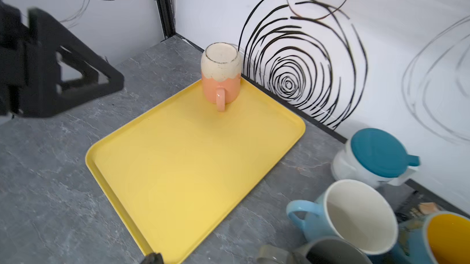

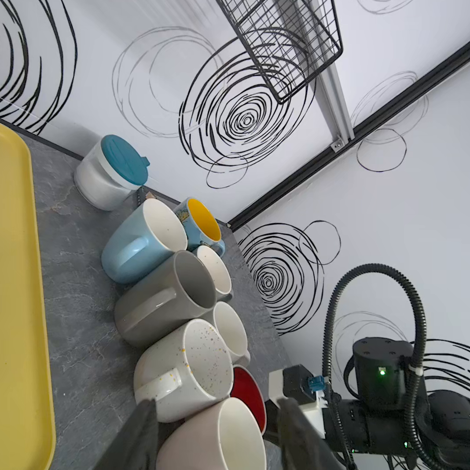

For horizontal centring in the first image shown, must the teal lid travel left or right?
left
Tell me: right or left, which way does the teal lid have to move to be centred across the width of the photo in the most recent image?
right
